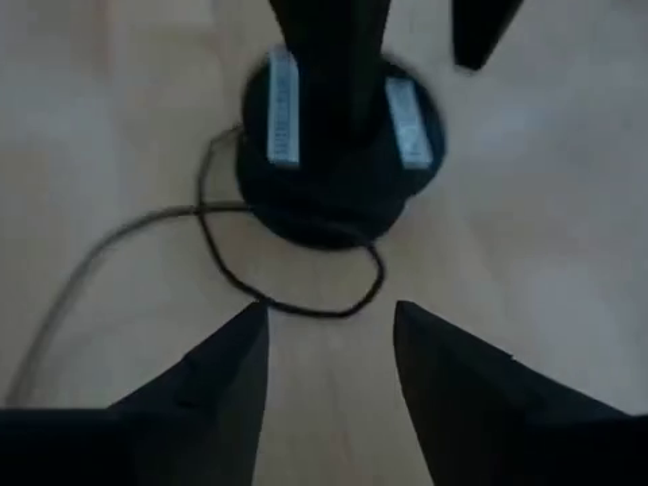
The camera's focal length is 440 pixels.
Is point 639,114 further back in the scene than point 161,65? Reply YES or NO. YES.
What distance separates point 343,432 from the camera in centimetres? Answer in a sentence. It's roughly 14.1 cm from the lens.
Give me the range from the camera to point 172,161. In centimetres, please. Answer in a sentence. The depth is 16.6 cm.
I'd like the distance from the camera to point 316,285. In centimetres, please. Tell me briefly. Somewhere near 16.1 cm.
What is the distance between the camera and point 475,308 in centimetres? Tell me briefly. Close to 17.3 cm.
From the camera, how far is point 424,438 in centimetres? Answer in a sentence. It's 8.9 cm away.
